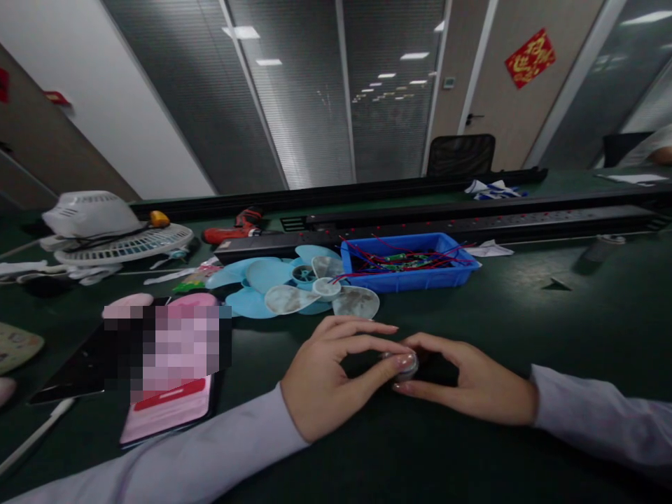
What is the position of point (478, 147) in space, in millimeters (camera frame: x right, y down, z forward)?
(994, -974, 1457)

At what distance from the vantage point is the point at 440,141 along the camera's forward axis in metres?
1.504

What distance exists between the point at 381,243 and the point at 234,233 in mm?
329

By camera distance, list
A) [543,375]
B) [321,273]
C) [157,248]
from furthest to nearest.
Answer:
[157,248] → [321,273] → [543,375]

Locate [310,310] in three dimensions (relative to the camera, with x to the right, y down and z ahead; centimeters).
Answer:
(-3.7, 11.7, 33.5)

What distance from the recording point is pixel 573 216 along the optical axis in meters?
0.423

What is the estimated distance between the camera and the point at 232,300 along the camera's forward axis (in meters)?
0.335

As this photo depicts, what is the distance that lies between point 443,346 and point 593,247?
0.435 m

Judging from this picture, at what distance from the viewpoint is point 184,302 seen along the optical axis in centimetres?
36.1

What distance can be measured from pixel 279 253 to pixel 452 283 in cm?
31.8

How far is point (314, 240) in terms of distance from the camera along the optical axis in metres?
0.440

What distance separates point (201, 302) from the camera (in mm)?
358

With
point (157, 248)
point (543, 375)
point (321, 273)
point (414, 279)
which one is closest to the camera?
point (543, 375)

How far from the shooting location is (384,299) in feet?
1.089

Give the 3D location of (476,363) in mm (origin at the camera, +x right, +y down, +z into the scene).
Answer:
(125, 132, 180)

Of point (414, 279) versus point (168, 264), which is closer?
point (414, 279)

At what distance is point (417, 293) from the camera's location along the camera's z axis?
1.111 ft

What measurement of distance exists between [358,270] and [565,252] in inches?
16.39

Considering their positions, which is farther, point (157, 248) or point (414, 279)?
point (157, 248)

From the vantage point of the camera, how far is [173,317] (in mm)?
279

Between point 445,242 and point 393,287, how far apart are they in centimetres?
15.9

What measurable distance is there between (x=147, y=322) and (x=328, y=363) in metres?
0.251
